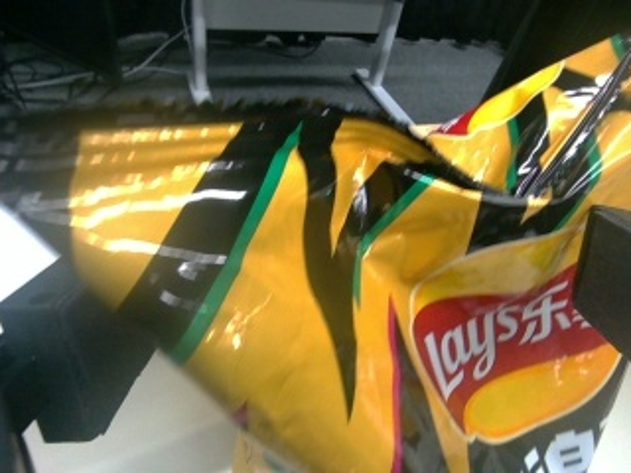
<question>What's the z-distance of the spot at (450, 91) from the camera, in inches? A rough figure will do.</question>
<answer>78 inches</answer>
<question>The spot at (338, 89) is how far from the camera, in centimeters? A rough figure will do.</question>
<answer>183 centimeters</answer>
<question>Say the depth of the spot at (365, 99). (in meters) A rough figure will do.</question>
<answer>1.81 meters</answer>
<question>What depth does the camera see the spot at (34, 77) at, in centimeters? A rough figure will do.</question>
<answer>152 centimeters</answer>
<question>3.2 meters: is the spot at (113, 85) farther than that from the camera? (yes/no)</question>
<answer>No</answer>
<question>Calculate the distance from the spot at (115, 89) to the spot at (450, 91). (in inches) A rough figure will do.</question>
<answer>56 inches</answer>
